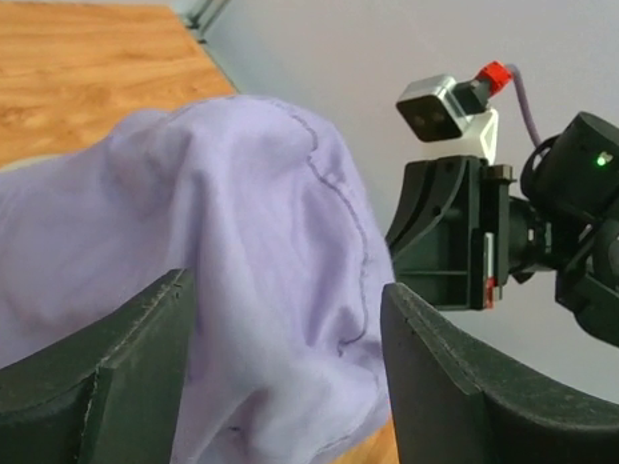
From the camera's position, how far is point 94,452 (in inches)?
2.92

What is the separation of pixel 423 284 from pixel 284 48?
23.99 inches

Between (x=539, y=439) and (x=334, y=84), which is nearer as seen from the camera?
(x=539, y=439)

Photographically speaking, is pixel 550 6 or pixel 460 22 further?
pixel 460 22

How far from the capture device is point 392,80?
0.82m

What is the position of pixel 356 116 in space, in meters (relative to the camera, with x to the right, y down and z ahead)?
(0.070, -0.173, 0.860)

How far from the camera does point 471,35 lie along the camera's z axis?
0.75m

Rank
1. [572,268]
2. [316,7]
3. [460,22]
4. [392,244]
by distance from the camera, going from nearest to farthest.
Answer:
[392,244]
[572,268]
[460,22]
[316,7]

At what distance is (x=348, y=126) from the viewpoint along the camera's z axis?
2.855 feet

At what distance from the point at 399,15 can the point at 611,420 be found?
795mm

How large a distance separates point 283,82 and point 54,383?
0.86 m

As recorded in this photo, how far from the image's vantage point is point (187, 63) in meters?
0.79

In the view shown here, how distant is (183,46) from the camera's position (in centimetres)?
80.6

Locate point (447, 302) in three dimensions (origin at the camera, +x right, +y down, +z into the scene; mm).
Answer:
(89, 45, 377)

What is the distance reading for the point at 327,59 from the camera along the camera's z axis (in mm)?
853

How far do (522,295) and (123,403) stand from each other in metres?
0.82

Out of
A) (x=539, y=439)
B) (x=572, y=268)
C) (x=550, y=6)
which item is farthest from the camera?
(x=550, y=6)

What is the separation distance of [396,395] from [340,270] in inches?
3.14

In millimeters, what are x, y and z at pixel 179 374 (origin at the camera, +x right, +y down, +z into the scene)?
(-30, 32, 131)

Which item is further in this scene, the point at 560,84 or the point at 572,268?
the point at 560,84

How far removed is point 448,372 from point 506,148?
0.74 meters

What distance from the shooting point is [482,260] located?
370 mm

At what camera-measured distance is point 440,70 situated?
78.2 centimetres
